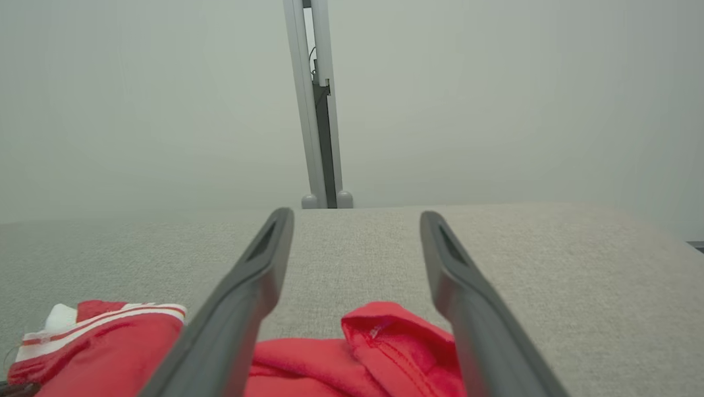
depth from camera for the garment at [368, 376]
(in mm) A rough figure will do. Leave out the unit.
Answer:
159
In terms of depth, which comes first from the camera: the spot at [193, 53] or the spot at [507, 353]?
Answer:
spot at [507, 353]
In terms of distance to the camera, which is greater: the spot at [227, 303] or the spot at [702, 78]?
Answer:
spot at [702, 78]
The spot at [643, 55] closer than 1200 millimeters to the lens?
Answer:
Yes.
distance camera the spot at [376, 354]
(in mm) A rough figure will do. Leave out the unit.
Answer:
167
What depth would a depth sensor at the camera report for the spot at [216, 41], in mm? A rough figure will do. Leave out the unit.
Answer:
646
